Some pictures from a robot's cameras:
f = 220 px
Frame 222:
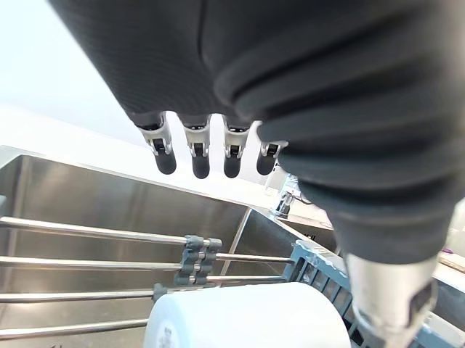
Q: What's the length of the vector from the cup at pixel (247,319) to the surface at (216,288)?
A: 3 cm
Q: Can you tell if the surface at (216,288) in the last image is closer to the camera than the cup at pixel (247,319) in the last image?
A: no
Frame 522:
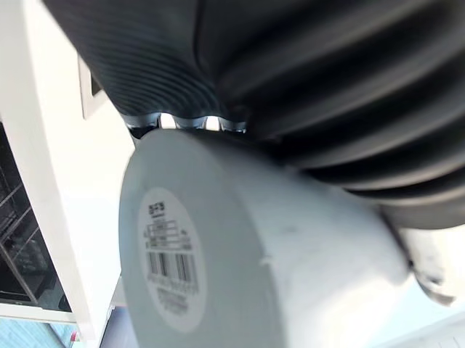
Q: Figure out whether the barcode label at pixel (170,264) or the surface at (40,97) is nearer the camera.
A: the barcode label at pixel (170,264)
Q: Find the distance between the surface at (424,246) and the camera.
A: 7 cm
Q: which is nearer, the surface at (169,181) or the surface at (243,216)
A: the surface at (243,216)
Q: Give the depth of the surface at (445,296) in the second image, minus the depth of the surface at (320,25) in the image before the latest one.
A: 2 cm
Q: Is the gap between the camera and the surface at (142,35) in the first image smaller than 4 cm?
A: no
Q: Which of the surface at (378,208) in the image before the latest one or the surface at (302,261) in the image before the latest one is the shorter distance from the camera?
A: the surface at (378,208) in the image before the latest one
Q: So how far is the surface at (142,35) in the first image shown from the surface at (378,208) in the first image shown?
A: 9 cm
